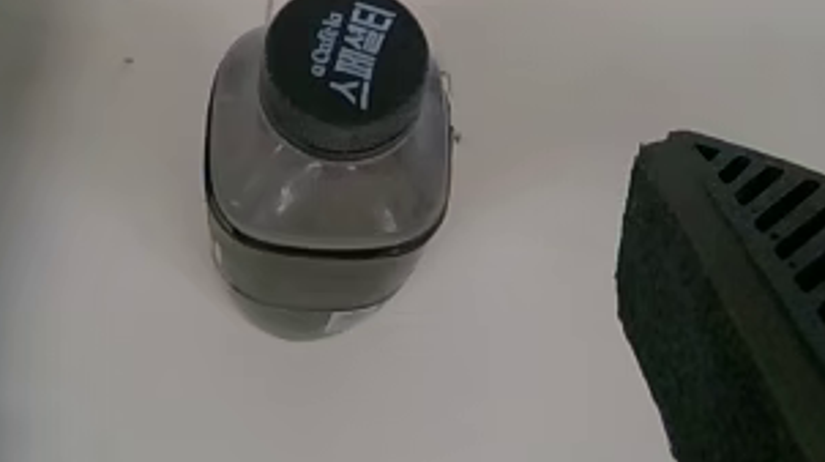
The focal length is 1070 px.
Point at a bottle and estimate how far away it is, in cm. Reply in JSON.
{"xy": [329, 135], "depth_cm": 24.2}
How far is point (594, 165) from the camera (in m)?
0.42
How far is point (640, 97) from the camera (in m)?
0.44
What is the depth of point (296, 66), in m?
0.24
